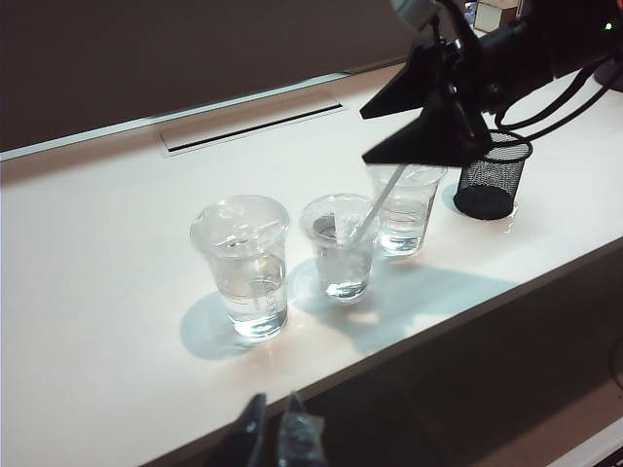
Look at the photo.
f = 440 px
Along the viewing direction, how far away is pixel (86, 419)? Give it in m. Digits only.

0.436

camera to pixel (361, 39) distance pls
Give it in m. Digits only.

1.019

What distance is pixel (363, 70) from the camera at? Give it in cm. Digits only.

107.4

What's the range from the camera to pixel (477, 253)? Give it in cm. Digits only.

58.7

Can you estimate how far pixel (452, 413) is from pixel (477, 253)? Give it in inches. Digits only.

26.9

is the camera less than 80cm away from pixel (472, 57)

yes

